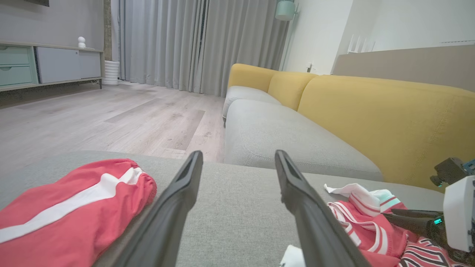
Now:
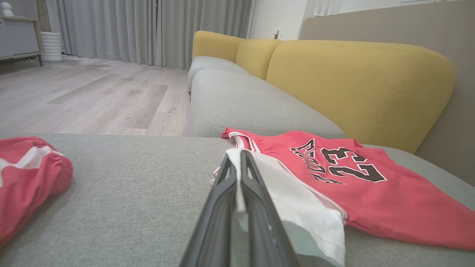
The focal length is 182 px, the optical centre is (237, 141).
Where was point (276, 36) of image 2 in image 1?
[309, 69]
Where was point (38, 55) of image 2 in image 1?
[99, 80]
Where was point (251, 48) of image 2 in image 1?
[284, 80]
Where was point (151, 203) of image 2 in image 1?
[214, 221]
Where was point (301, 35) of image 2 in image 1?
[334, 69]
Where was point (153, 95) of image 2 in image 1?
[191, 120]
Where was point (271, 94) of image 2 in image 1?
[305, 127]
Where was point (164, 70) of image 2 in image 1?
[201, 96]
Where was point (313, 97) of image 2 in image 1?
[347, 131]
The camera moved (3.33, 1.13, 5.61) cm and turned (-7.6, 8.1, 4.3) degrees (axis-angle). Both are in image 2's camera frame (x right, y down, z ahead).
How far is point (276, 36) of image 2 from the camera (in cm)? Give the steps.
In image 1: (309, 69)
Lens distortion: small
Without the rotation = (309, 69) rotated by (7.6, -8.1, -4.3) degrees = (278, 39)
Disparity in y = 39 - 36 = 3 px, too small to triangulate
Depth by eye ~ 209.1 cm
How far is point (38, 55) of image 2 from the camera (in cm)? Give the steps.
In image 1: (99, 80)
Lens distortion: too large to triangulate
Depth by eye ~ 192.7 cm
